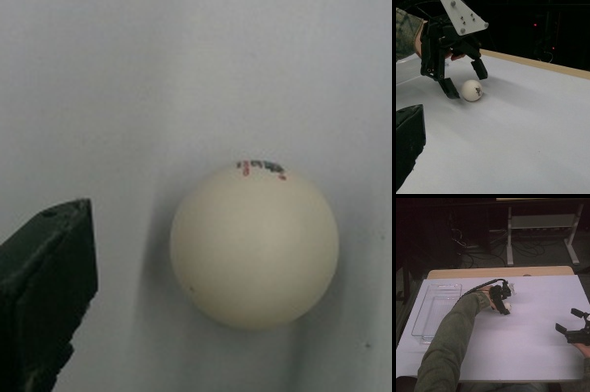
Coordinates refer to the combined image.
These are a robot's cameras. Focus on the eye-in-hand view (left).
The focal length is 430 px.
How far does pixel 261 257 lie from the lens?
8.9cm

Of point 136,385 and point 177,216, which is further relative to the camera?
point 136,385

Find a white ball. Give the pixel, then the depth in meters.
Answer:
(255, 259), 0.089 meters

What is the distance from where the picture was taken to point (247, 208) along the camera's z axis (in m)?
0.091

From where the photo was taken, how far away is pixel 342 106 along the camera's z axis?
12.6 cm

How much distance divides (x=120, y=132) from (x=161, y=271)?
0.045 metres

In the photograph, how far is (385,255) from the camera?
12.1cm

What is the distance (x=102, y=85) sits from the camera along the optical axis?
13.6 centimetres

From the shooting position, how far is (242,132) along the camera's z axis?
0.129m

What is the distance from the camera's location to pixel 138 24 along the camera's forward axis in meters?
0.136

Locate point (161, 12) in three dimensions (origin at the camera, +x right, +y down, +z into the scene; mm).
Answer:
(-11, -58, 135)

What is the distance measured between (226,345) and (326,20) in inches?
4.06

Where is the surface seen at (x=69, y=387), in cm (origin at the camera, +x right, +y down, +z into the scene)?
(-3.8, 5.8, 13.1)

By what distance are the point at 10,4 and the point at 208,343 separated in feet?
0.411

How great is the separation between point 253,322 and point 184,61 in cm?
8.2

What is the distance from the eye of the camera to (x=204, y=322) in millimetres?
127

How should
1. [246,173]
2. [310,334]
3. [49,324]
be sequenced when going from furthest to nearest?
[310,334], [246,173], [49,324]
